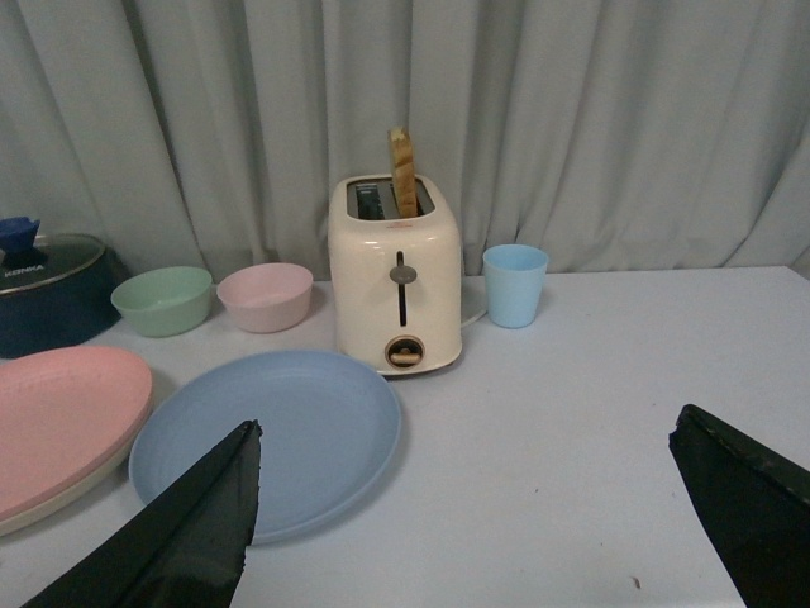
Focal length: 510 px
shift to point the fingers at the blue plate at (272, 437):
Left by 13 cm, down by 26 cm
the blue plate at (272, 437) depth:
46 cm
